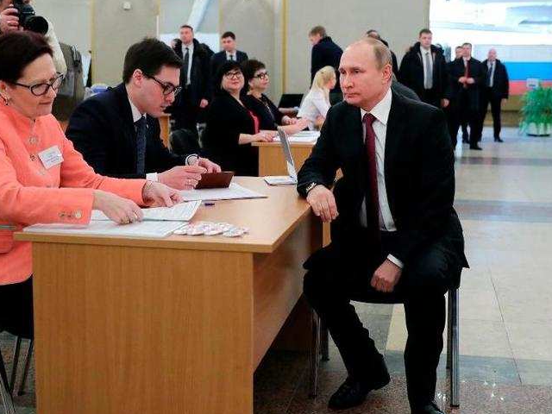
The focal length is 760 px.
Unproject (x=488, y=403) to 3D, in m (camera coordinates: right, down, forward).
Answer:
(0.74, 0.69, 2.67)

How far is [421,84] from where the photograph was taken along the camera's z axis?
34.9ft

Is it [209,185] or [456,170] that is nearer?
[209,185]

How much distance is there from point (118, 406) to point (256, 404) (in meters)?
0.77

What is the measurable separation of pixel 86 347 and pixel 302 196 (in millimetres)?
958

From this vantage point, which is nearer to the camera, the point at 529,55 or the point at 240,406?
the point at 240,406

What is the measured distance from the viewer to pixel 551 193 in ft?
24.5

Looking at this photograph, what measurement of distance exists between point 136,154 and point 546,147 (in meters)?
10.9

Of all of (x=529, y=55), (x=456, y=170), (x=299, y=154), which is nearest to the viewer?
(x=299, y=154)

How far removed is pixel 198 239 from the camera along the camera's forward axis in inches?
73.9

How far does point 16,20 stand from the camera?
3.65 metres

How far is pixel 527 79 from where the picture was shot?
1914cm

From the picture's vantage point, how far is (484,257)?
15.9 feet

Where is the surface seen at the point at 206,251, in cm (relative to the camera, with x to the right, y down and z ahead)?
(-17, 11, 186)

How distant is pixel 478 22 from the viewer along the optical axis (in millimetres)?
22455

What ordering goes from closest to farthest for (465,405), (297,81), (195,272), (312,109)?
(195,272), (465,405), (312,109), (297,81)

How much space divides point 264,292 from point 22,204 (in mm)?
737

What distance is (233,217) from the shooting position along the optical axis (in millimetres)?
2210

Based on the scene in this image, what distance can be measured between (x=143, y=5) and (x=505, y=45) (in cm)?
1162

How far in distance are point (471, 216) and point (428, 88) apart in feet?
16.0

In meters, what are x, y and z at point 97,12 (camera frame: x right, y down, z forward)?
(-2.88, -3.13, 12.24)

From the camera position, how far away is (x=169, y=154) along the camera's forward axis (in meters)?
3.34

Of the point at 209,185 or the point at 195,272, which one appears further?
the point at 209,185
